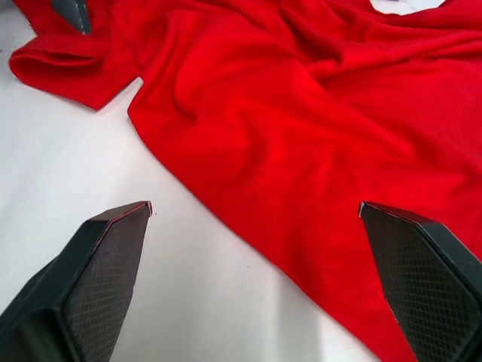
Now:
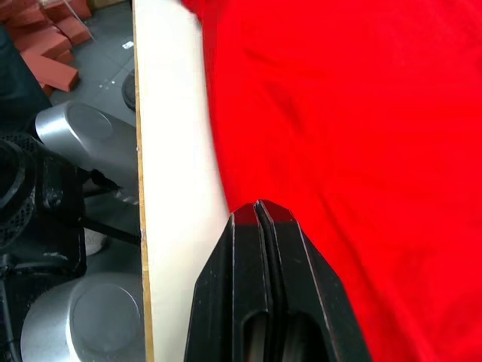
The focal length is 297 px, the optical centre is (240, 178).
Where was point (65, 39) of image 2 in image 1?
out of view
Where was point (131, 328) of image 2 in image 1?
out of view
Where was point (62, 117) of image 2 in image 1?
out of view
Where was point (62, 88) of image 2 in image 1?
out of view
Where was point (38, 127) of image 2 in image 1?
out of view
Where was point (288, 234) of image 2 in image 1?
on the gripper
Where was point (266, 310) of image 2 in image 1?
on the gripper
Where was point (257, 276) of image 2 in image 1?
on the gripper
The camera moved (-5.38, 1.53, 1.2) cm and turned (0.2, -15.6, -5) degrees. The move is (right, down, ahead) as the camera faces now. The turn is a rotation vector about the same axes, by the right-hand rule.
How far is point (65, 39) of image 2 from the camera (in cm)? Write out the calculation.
In image 1: out of view, so can't triangulate
Depth ≈ 124.1 cm
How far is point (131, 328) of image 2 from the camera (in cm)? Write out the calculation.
In image 1: out of view, so can't triangulate
Depth ≈ 24.6 cm
